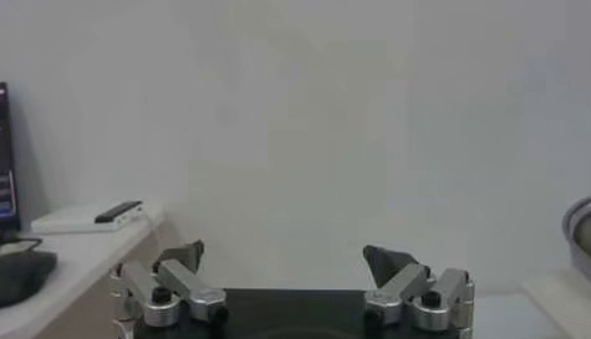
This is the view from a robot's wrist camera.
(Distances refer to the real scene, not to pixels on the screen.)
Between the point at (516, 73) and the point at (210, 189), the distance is 49.1 centimeters.
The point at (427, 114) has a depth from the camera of 61.6 centimeters.
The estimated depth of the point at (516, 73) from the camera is 59.5 centimeters.
